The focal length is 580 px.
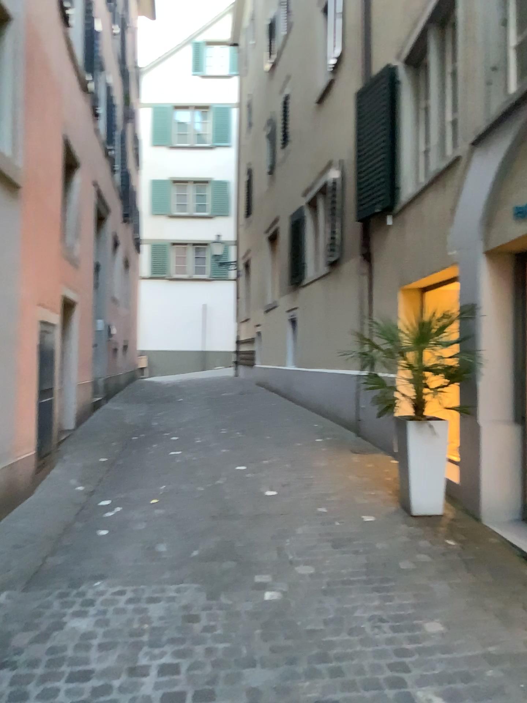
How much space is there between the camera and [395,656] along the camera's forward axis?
245 centimetres

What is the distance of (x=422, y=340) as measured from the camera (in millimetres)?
4230

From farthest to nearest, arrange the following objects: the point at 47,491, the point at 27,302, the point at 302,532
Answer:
the point at 47,491 > the point at 27,302 > the point at 302,532

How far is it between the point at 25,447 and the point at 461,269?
3.59 meters

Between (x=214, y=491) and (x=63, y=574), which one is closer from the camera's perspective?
(x=63, y=574)

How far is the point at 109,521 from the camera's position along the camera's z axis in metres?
4.10

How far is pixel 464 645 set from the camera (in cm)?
253

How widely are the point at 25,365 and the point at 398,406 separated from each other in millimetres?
2800

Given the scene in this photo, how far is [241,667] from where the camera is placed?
7.79 feet

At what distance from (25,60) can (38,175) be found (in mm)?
805

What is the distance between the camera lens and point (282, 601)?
116 inches

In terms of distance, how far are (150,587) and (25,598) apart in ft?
2.06

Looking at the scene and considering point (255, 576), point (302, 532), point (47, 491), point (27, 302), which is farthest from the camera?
point (47, 491)

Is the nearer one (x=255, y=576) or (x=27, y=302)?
(x=255, y=576)

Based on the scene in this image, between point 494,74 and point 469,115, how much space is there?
310mm

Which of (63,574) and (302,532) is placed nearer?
(63,574)

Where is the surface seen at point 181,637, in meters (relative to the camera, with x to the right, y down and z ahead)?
(-0.36, 1.31, 2.61)

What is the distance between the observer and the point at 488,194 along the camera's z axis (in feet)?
13.6

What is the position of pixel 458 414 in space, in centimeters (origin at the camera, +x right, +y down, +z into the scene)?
(151, 55, 450)

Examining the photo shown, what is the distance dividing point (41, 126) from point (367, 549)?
395cm

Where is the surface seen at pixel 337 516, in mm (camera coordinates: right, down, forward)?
(550, 1260, 4270)

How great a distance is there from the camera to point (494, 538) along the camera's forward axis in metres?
3.84

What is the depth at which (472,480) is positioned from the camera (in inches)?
171
